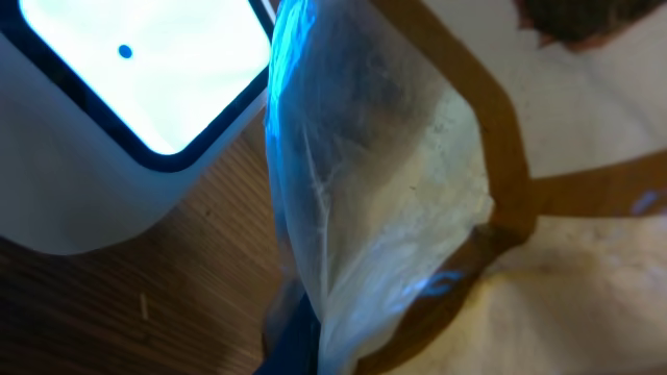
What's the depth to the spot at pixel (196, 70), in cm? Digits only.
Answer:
12.5
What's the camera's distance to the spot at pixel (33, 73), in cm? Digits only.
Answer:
8.7
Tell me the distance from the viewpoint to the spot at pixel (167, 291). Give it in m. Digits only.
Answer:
0.182
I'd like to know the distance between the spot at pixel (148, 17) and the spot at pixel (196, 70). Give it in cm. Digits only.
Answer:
2.2
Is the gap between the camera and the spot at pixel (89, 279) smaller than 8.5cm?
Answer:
No.
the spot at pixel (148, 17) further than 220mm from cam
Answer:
No.
